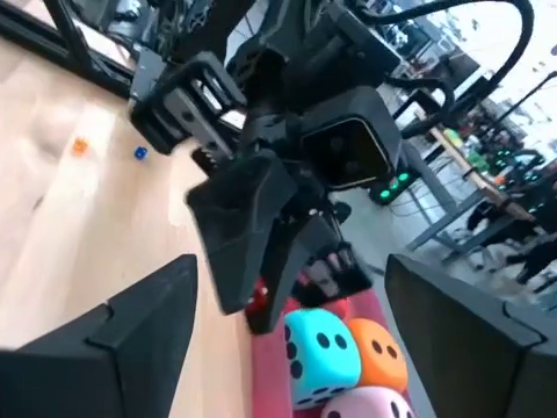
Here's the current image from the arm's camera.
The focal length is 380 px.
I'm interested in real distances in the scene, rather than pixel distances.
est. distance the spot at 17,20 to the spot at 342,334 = 62.2 centimetres.
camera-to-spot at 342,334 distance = 40.9 centimetres.
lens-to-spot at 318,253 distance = 22.9 centimetres.
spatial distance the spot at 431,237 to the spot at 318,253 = 348.7 centimetres.
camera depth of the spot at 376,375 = 40.8 centimetres.
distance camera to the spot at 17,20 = 52.9 centimetres.
